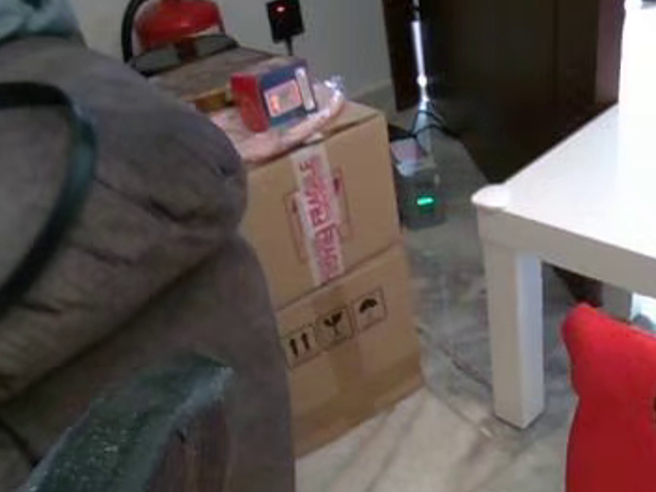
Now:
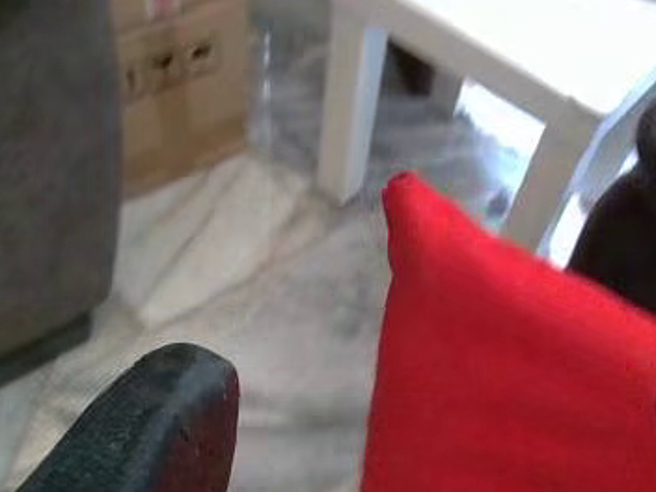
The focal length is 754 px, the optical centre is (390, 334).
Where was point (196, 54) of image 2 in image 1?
[364, 307]
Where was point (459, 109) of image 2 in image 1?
[635, 314]
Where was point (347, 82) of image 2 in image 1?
[508, 309]
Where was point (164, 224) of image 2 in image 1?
[349, 471]
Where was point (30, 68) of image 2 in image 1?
[199, 352]
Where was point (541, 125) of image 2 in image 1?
out of view
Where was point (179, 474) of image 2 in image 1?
on the gripper
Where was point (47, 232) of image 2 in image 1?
out of view
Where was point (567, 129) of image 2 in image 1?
out of view
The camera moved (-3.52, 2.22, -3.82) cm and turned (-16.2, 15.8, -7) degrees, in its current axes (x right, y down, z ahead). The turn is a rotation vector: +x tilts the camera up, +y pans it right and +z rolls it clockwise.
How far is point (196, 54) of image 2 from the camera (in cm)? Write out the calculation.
Match in image 1: (364, 307)
Lens distortion: small
Without the rotation = (364, 307) rotated by (16.2, -15.8, 7) degrees = (158, 60)
Disparity in x = 158 - 196 = -38 px
Pixels from centre = 158 - 390 = -232 px
Depth = (focal length * move right - pixels from centre * move ahead) / disparity = (754 * (-3.52) - (-232) * (-3.82)) / (-38) = (-2654.08 - 886.24) / (-38) = -3540.32 / (-38) = 93.2 cm
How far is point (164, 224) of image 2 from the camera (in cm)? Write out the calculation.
Match in image 1: (349, 471)
Lens distortion: small
Without the rotation = (349, 471) rotated by (16.2, -15.8, 7) degrees = (128, 237)
Disparity in x = 128 - 164 = -36 px
Pixels from centre = 128 - 390 = -262 px
Depth = (focal length * move right - pixels from centre * move ahead) / disparity = (754 * (-3.52) - (-262) * (-3.82)) / (-36) = (-2654.08 - 1000.84) / (-36) = -3654.92 / (-36) = 101.5 cm
